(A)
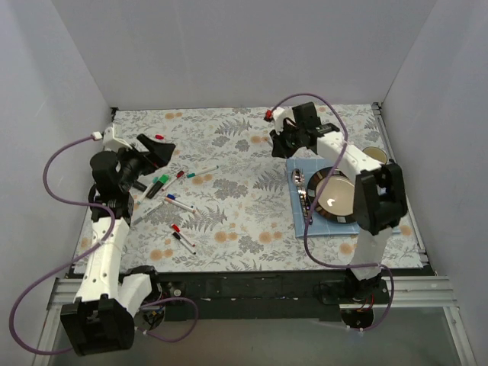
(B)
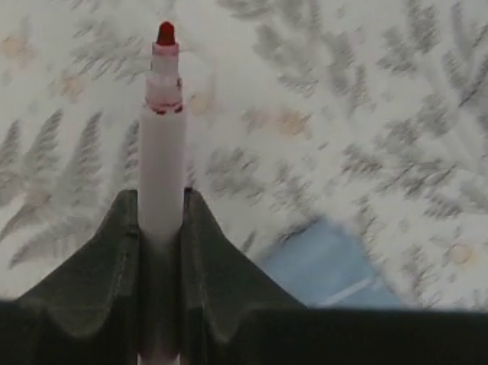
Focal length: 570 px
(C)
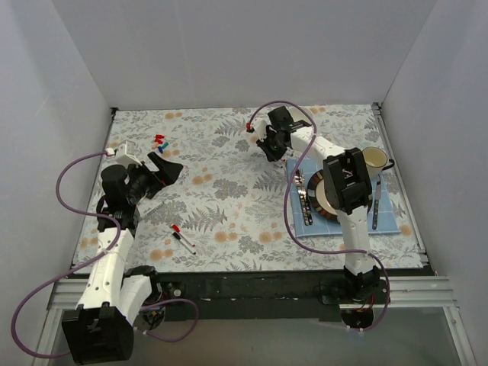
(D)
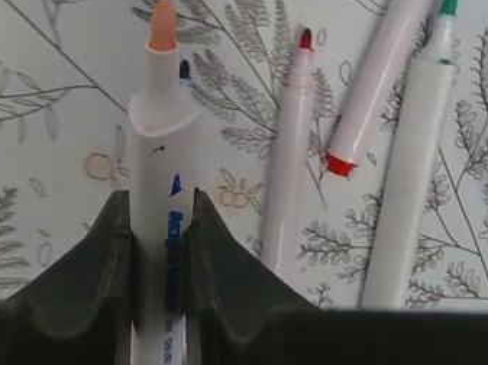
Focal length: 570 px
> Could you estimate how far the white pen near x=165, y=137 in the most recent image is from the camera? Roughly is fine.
96 mm
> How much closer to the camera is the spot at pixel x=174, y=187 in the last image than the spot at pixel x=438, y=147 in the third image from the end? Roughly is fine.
160 mm
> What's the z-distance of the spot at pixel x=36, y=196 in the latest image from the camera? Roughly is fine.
163 mm
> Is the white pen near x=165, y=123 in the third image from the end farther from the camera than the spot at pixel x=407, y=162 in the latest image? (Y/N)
N
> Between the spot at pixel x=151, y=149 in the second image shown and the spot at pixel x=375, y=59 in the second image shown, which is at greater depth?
the spot at pixel x=375, y=59 in the second image shown
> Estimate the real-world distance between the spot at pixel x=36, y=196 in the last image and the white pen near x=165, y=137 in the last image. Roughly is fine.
83 mm
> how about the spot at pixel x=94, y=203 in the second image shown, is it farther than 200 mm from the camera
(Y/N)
Y
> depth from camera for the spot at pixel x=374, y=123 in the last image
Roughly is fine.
169 mm
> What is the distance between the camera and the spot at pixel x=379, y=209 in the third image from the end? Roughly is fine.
265 mm
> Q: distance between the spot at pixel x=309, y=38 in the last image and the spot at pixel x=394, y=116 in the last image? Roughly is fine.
39 mm
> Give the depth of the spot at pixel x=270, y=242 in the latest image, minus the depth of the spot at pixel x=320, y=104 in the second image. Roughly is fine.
-75 mm
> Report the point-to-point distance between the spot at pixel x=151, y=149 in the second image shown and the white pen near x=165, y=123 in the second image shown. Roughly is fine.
6 mm
